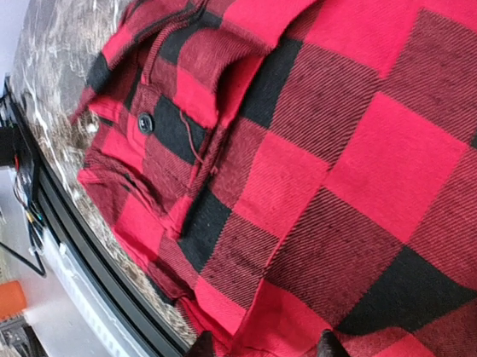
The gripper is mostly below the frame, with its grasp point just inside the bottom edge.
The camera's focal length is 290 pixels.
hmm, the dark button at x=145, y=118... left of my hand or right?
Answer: left
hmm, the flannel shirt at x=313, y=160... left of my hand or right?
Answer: right
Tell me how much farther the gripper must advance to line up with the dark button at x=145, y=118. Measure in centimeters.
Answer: about 8.7 cm
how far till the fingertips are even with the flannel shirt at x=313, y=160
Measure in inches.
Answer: about 1.8 in
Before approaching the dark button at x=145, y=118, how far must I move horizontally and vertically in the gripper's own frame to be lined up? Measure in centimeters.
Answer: 6.5 cm to the left, 6.2 cm up
